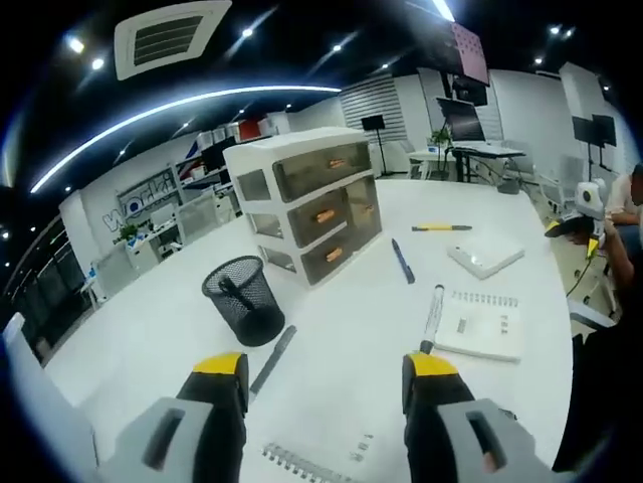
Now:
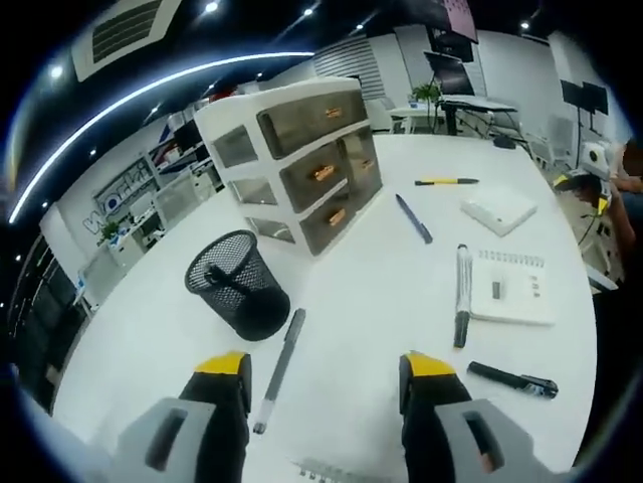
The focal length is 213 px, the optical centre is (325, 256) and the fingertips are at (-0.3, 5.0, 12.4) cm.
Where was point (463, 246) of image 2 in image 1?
[440, 286]
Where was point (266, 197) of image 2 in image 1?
[275, 231]
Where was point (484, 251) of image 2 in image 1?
[458, 291]
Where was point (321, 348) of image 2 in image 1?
[304, 358]
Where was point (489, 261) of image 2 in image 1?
[461, 300]
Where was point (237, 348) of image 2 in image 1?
[235, 349]
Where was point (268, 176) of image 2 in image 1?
[278, 215]
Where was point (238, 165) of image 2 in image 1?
[255, 201]
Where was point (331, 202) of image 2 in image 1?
[330, 241]
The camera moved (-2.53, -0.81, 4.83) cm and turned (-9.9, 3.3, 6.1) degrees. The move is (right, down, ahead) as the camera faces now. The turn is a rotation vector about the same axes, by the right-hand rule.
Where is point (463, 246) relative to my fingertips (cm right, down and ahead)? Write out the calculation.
Same point in image 1: (440, 286)
Lens distortion: too large to triangulate
Depth by eye ≈ 21.7 cm
Right of the camera ≈ 16.6 cm
Down from the camera ≈ -1.3 cm
From the fingertips = (right, down, depth) − fingertips = (16.6, -1.3, 21.7) − (-0.3, 5.0, 12.4) = (16.9, -6.3, 9.3) cm
Would the fingertips close on that exact spot? no
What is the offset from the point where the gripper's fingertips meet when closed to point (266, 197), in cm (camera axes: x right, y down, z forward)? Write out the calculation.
Same point in image 1: (275, 231)
Lens distortion: too large to triangulate
Depth by eye ≈ 26.0 cm
Right of the camera ≈ -7.6 cm
Down from the camera ≈ -7.6 cm
From the fingertips = (right, down, depth) − fingertips = (-7.6, -7.6, 26.0) − (-0.3, 5.0, 12.4) = (-7.3, -12.6, 13.6) cm
Would the fingertips close on that exact spot? no
